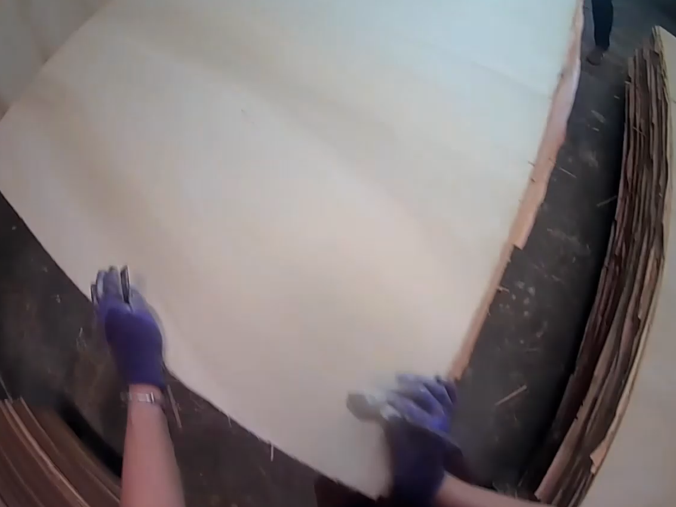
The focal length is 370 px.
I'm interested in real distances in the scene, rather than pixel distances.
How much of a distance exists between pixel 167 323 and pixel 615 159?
79.63 inches

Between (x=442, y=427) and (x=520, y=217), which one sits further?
(x=520, y=217)

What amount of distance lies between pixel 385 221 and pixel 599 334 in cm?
102.0

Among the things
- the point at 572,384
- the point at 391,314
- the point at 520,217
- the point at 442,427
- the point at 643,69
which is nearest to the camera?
the point at 442,427

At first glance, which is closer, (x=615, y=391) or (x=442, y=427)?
(x=442, y=427)

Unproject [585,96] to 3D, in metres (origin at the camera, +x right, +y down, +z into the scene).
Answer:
(1.414, -0.927, 1.630)

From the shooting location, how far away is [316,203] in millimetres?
463

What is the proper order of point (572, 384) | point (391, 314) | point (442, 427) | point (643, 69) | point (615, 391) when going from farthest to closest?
point (643, 69) → point (572, 384) → point (615, 391) → point (391, 314) → point (442, 427)

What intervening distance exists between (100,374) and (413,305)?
5.367 feet

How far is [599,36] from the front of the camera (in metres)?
1.641

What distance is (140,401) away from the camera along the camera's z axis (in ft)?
1.212

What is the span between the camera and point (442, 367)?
1.301ft

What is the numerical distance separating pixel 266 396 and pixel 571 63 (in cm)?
79.6

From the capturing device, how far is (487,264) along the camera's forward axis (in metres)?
0.434

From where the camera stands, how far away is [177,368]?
418 mm

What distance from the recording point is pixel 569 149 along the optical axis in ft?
5.099

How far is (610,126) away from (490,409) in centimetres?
162.7

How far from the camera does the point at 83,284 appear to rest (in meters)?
0.463

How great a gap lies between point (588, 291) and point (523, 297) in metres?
0.291

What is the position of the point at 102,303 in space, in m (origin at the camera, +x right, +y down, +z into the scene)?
(-0.324, 0.067, 0.424)

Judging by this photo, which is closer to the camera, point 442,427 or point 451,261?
point 442,427

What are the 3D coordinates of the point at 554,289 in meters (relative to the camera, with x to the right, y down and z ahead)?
(0.865, 0.143, 1.289)

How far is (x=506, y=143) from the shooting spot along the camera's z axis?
527mm
